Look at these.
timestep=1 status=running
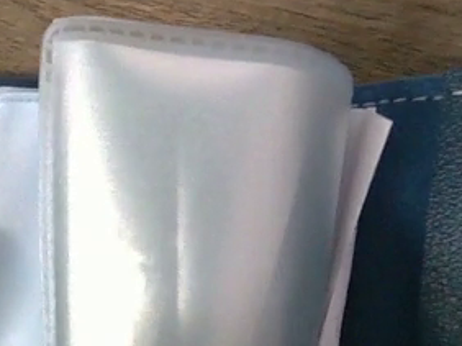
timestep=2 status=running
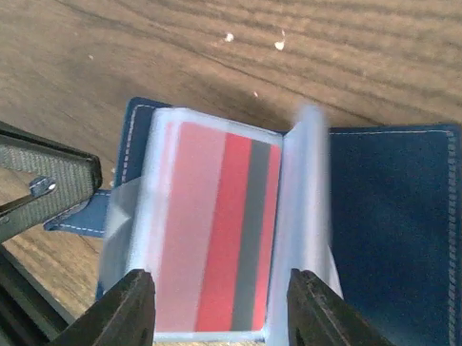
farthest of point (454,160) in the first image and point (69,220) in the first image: point (454,160) in the first image
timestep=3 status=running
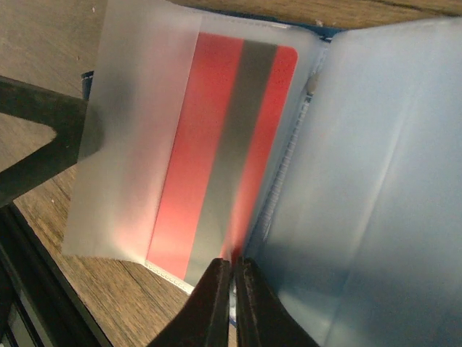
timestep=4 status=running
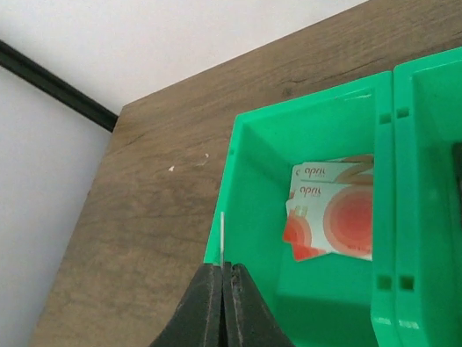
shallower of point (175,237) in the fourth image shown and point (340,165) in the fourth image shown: point (340,165) in the fourth image shown
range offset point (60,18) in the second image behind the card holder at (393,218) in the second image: 5.3 in
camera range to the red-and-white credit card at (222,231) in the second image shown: 5.8 in
